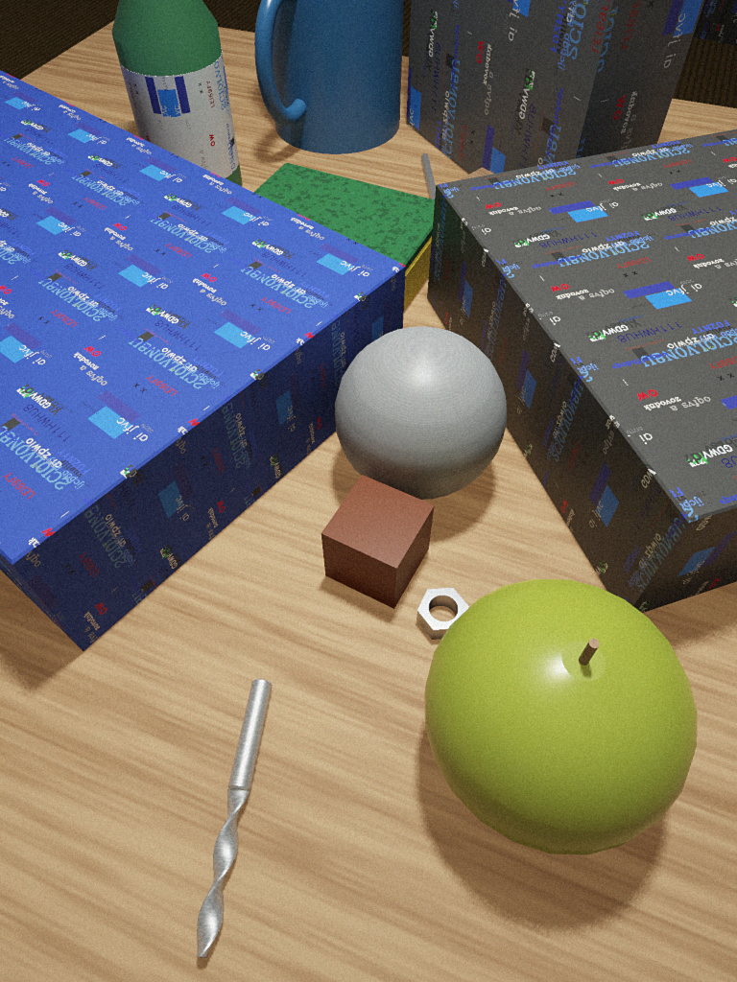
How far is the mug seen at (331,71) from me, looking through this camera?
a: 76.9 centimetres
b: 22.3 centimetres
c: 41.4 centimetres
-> c: 41.4 centimetres
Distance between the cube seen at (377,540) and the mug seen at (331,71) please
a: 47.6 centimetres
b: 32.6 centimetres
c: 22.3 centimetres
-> b: 32.6 centimetres
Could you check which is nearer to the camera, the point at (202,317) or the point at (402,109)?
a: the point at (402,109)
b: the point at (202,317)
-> b: the point at (202,317)
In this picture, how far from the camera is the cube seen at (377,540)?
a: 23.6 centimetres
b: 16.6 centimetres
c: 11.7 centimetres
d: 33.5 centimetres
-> a: 23.6 centimetres
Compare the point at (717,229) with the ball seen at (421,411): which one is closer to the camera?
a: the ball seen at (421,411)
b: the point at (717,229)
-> a: the ball seen at (421,411)
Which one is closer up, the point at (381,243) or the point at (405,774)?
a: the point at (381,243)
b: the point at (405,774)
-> b: the point at (405,774)
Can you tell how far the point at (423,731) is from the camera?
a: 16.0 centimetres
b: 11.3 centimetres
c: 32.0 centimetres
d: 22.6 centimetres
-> d: 22.6 centimetres
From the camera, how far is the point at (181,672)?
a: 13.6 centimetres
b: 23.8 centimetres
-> b: 23.8 centimetres
